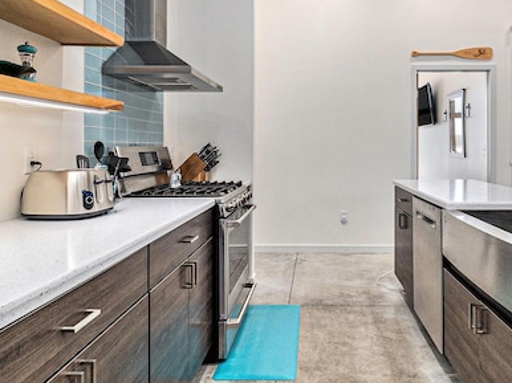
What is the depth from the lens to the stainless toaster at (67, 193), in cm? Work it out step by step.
Edge pixels: (20, 195), (114, 194)
Actual span across the line of sight: about 36.2 cm
Span in the image = sqrt((114 - 20)^2 + (195 - 194)^2) = 94 px
Focal length: about 400 px
Distance from the camera = focal length * actual span / span in the image = 400 * 36.2 / 94 = 154.0 cm
